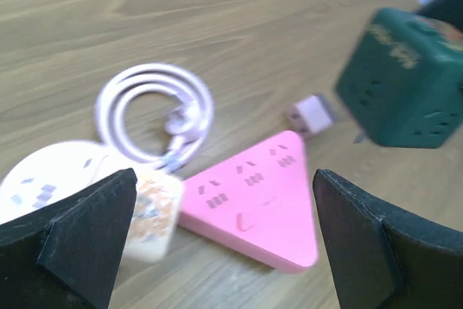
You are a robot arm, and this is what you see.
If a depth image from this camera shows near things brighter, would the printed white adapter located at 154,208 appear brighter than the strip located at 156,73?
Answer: Yes
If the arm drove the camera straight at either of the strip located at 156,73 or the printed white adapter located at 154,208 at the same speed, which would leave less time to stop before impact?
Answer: The printed white adapter
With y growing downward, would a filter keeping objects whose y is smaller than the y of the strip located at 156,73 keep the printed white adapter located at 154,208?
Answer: No
